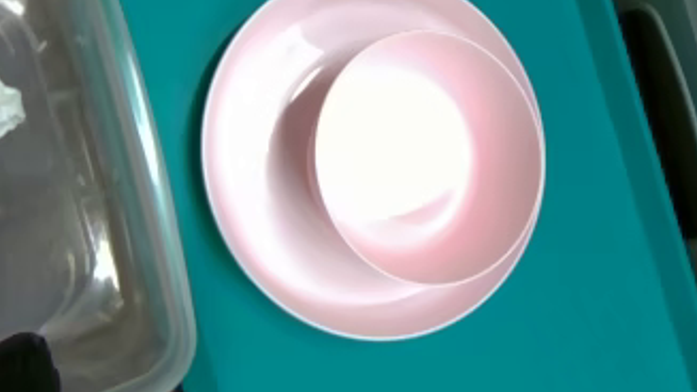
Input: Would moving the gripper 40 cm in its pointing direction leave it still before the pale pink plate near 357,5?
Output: no
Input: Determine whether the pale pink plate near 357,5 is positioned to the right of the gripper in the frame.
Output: no
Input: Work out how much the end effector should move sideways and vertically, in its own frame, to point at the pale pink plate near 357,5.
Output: left: 1.7 cm; down: 2.9 cm
